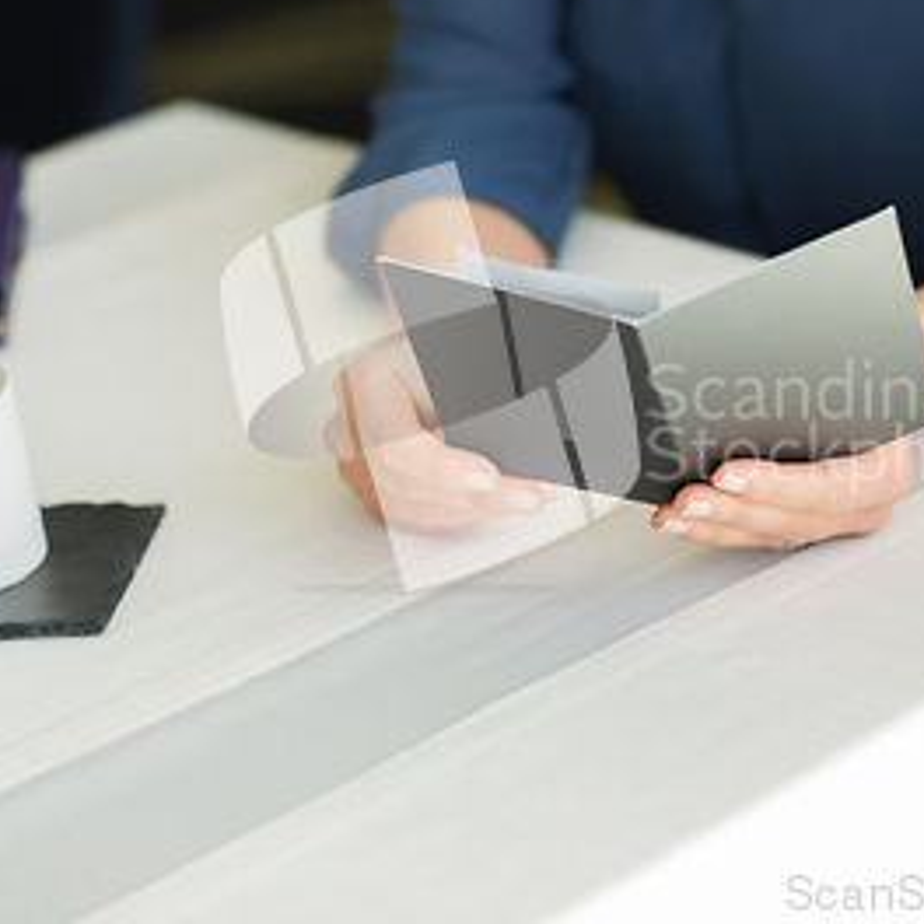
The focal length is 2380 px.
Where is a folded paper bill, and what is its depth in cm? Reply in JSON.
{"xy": [670, 365], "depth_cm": 78.1}
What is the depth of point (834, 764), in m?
0.74
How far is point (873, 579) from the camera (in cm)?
83.5
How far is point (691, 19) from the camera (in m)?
1.23
